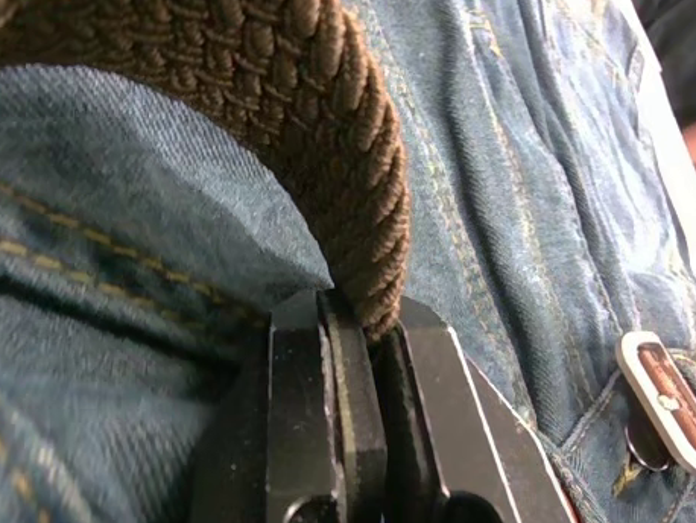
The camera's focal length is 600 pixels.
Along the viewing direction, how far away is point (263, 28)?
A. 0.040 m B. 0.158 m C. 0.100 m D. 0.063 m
D
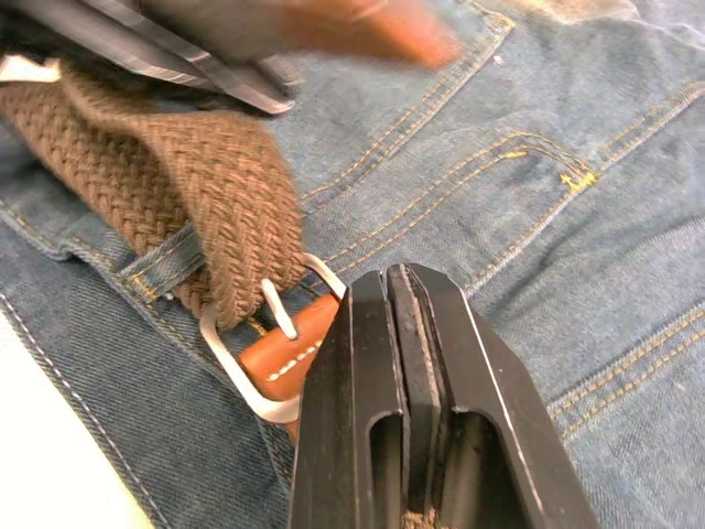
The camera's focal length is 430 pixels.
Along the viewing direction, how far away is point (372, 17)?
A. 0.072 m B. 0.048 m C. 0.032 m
A
